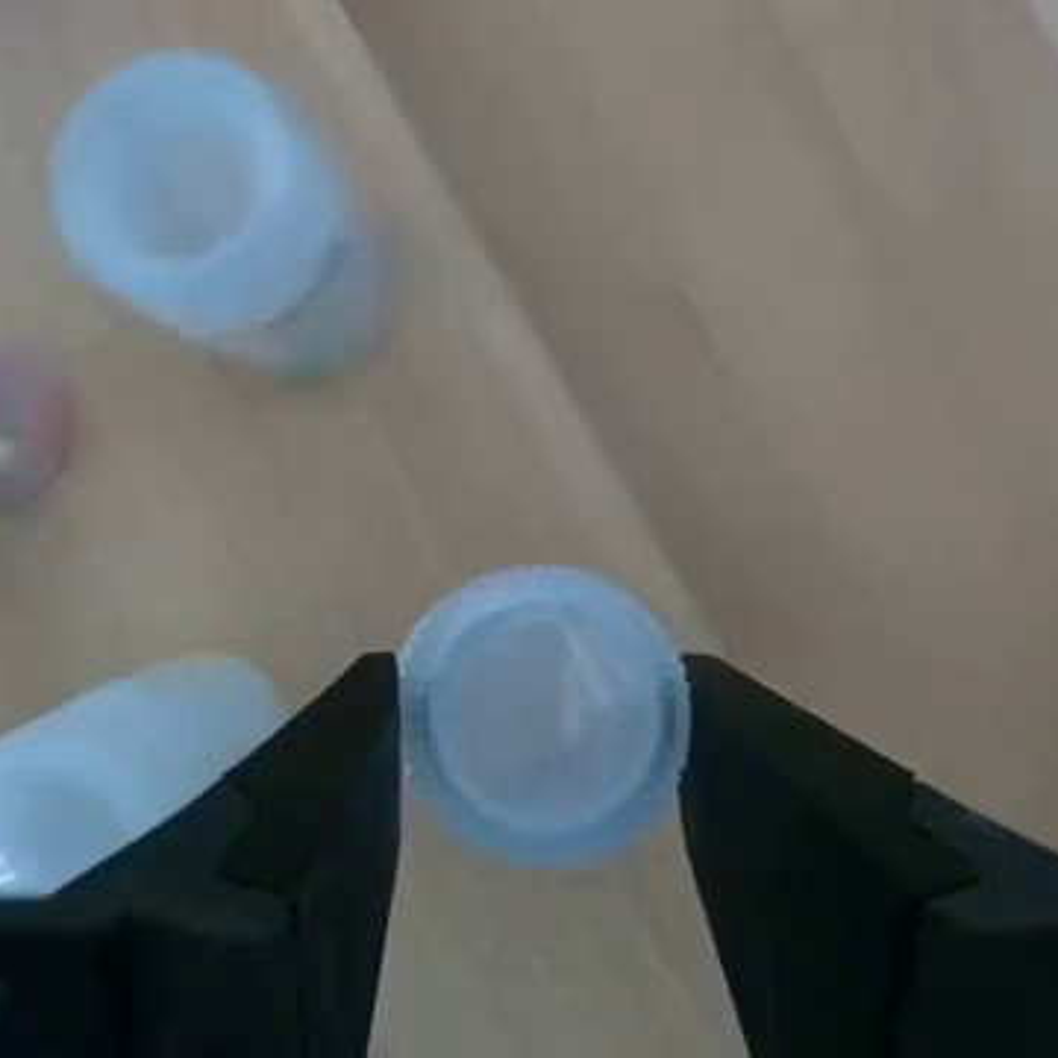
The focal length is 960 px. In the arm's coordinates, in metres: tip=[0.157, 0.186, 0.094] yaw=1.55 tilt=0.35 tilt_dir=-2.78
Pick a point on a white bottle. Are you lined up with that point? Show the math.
White bottle: pixel (80, 780)
Going straight down, the gripper lands at: (551, 693)
Error right in the picture ~ -0.065 m
Error up in the picture ~ -0.016 m
Picture right, in the arm's axes = (cos(yaw), sin(yaw)) = (cos(1.55), sin(1.55)) = (0.021, 1.000)
Picture up, in the arm's axes = (-sin(yaw), cos(yaw)) = (-1.000, 0.021)
Move = error right * picture right + error up * picture up = -0.065 * (0.021, 1.000) + (-0.016) * (-1.000, 0.021) = (0.015, -0.065) m
Target = tip + move = (0.157, 0.186) + (0.015, -0.065) = (0.172, 0.121) m
Length of the move = sqrt(0.015**2 + (-0.065)**2) = 0.067 m
Lined up (within 0.02 m)? 0.067 >= 0.02, so no
